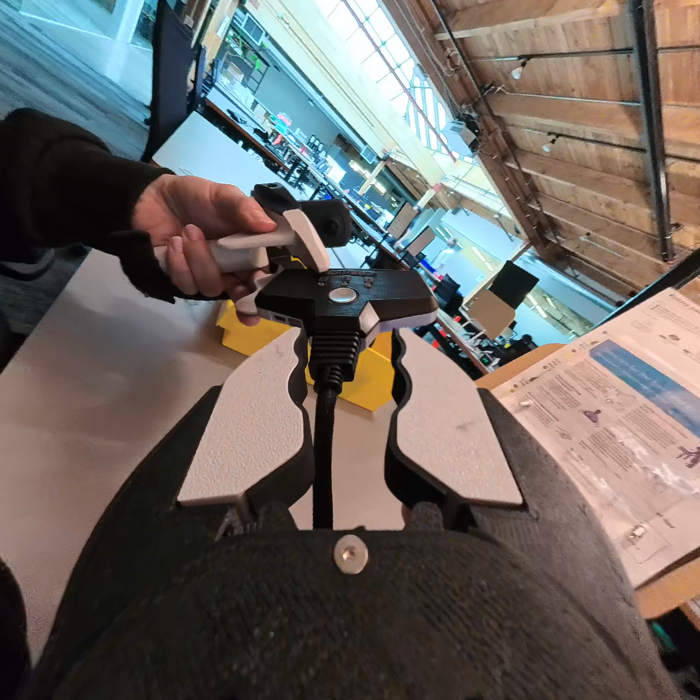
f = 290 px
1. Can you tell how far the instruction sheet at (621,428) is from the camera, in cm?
43.3
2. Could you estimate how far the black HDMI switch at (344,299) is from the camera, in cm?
15.2
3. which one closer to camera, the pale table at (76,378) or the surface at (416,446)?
surface at (416,446)
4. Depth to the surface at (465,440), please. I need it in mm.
75
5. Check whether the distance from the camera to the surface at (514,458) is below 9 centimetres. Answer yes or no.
yes
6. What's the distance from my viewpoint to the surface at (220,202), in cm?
20.6
